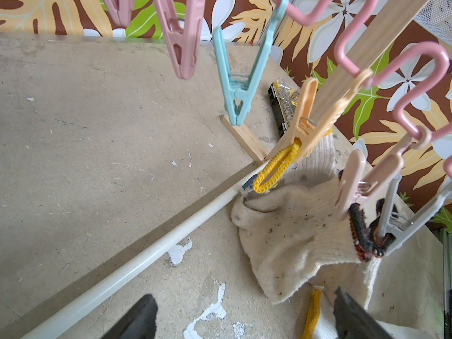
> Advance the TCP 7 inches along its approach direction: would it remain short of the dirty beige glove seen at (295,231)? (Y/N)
N
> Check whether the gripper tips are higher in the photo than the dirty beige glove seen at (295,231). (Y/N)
N.
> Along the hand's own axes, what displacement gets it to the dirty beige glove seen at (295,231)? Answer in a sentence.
The gripper should go 1.7 inches to the right, 2.0 inches down and 4.2 inches forward.
